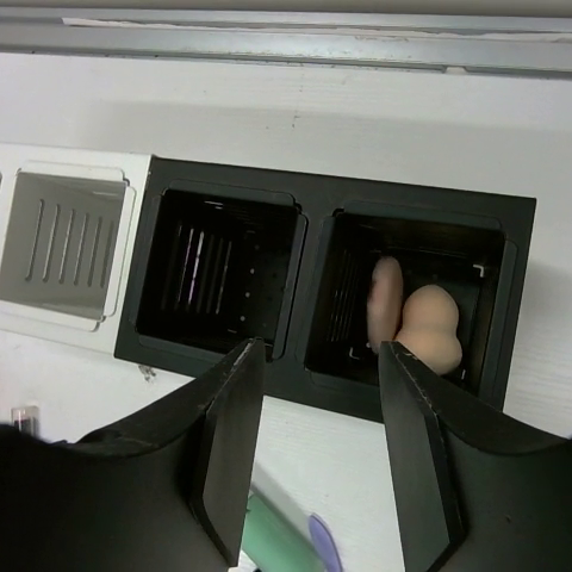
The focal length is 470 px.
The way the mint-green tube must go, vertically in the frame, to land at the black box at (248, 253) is up.
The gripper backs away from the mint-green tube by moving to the right.
